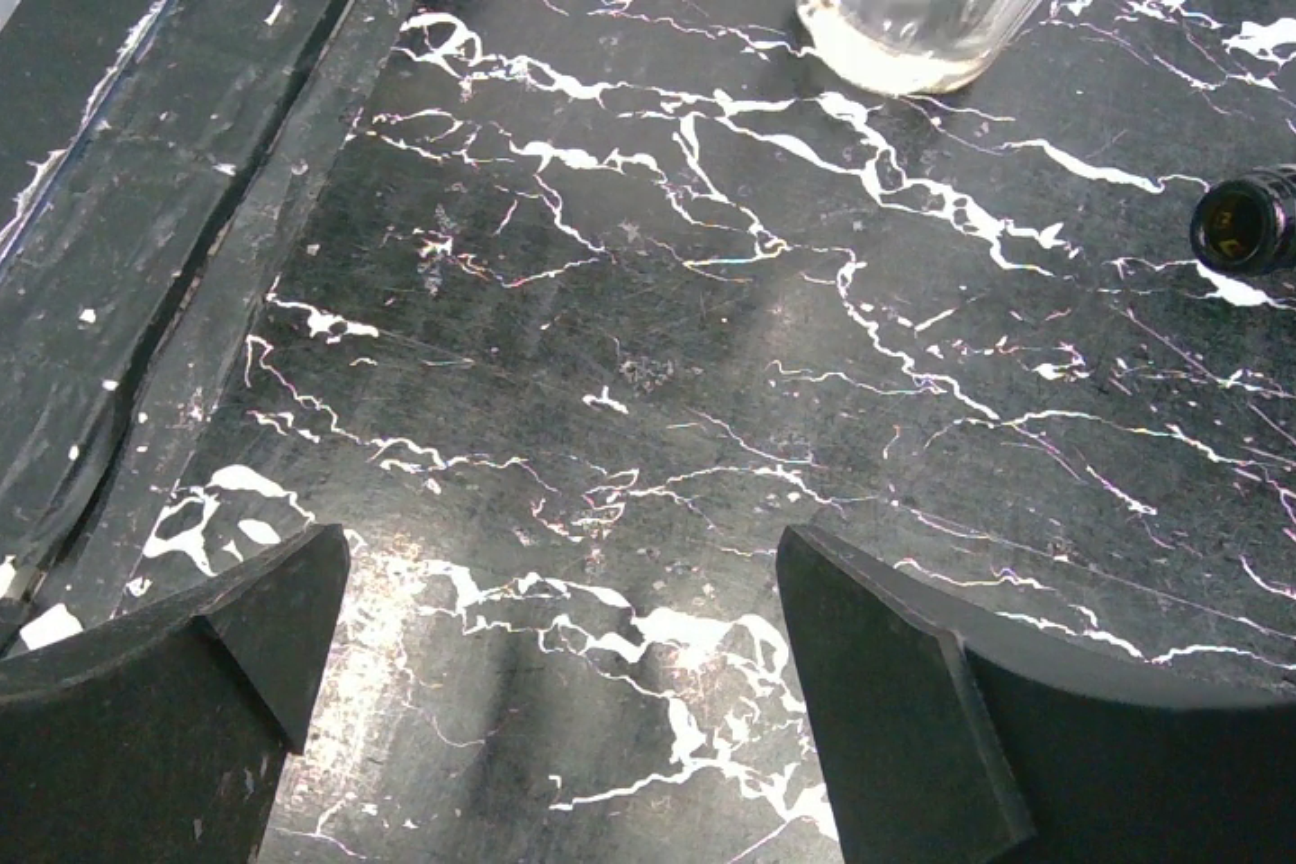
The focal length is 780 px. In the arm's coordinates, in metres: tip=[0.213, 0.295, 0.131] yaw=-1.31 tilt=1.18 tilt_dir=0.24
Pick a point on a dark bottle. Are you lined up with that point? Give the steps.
Dark bottle: at (1260, 233)
Spot straight below the gripper: (546, 601)
Gap right in the picture ≈ 0.188 m
Gap up in the picture ≈ 0.084 m
Picture right, in the arm's axes = (cos(yaw), sin(yaw)) = (cos(-1.31), sin(-1.31)) = (0.258, -0.966)
Picture up, in the arm's axes = (-sin(yaw), cos(yaw)) = (0.966, 0.258)
Move = gap right × picture right + gap up × picture up = 0.188 × (0.258, -0.966) + 0.084 × (0.966, 0.258) = (0.130, -0.160) m
Target = tip + move = (0.213, 0.295) + (0.130, -0.160) = (0.343, 0.135) m
Length of the move = √(0.130² + (-0.160)²) = 0.206 m
Lined up (within 0.02 m)? 0.206 ≥ 0.02, so no
